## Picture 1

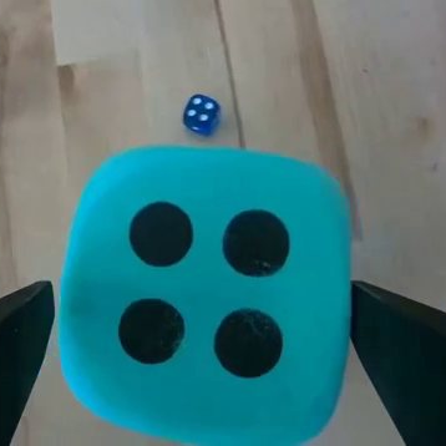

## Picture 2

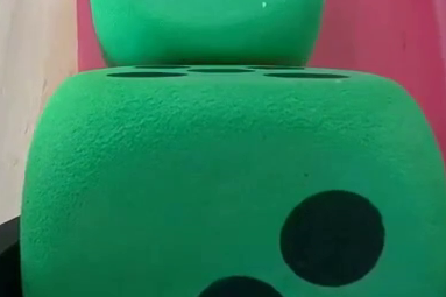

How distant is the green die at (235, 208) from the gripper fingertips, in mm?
49 millimeters
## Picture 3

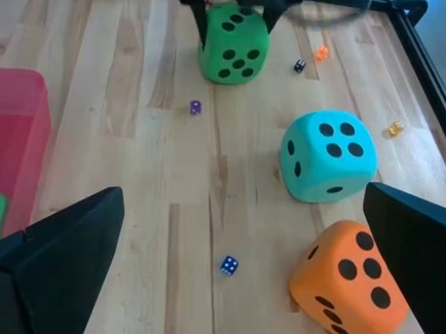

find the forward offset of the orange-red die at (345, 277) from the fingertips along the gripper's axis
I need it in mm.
123 millimeters
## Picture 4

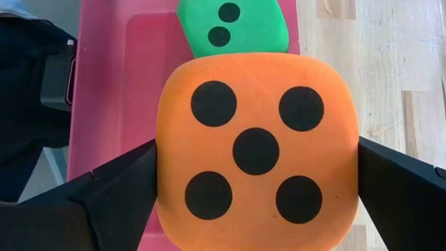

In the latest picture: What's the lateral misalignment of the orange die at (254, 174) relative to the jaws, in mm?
Left 4 millimeters
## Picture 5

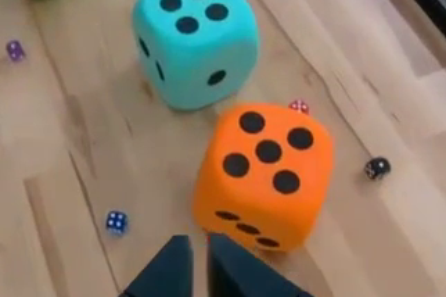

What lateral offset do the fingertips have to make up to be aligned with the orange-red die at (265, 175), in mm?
Right 52 millimeters
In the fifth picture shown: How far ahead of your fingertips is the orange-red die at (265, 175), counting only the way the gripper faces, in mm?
170 millimeters
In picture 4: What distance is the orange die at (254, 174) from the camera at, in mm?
96 millimeters
